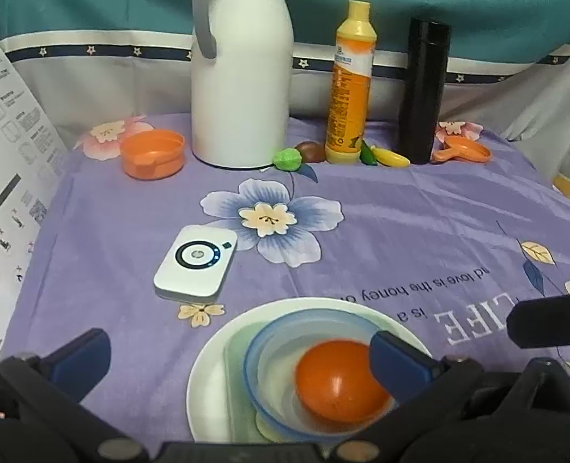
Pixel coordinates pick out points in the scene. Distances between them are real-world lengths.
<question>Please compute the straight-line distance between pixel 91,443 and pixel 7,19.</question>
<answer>30 in</answer>
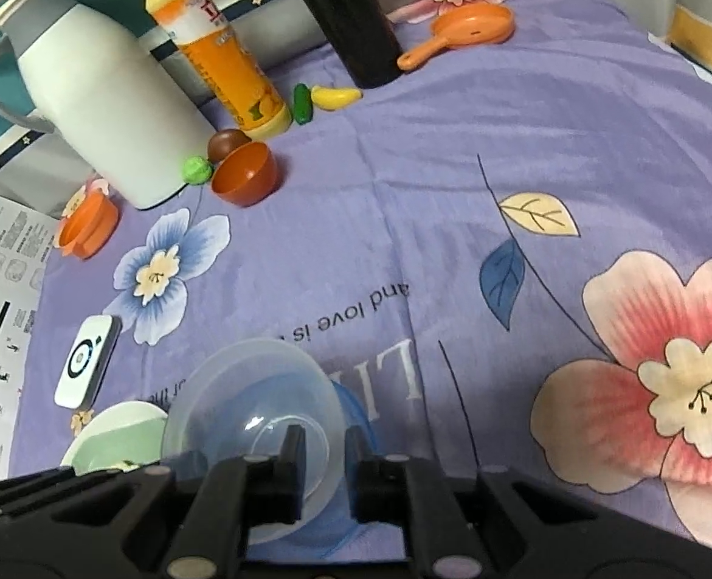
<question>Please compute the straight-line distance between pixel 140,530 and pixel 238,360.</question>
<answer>5 in</answer>
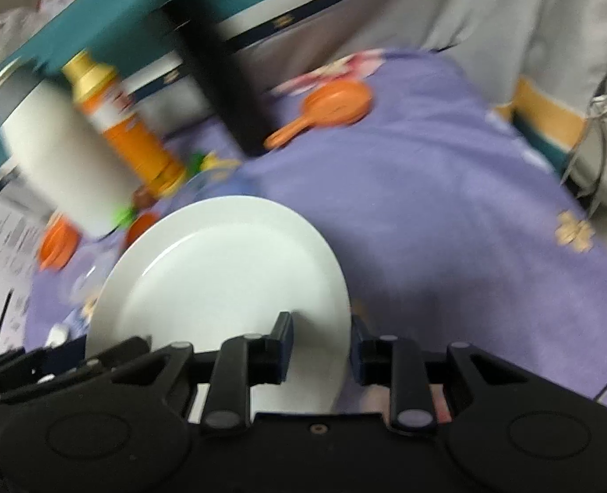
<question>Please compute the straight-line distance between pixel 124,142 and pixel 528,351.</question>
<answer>17 in</answer>
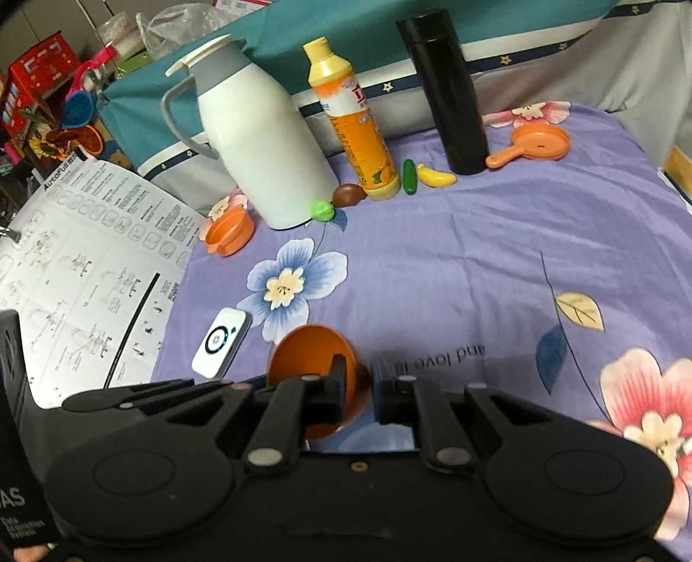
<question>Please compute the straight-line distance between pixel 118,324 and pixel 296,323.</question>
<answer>15 in</answer>
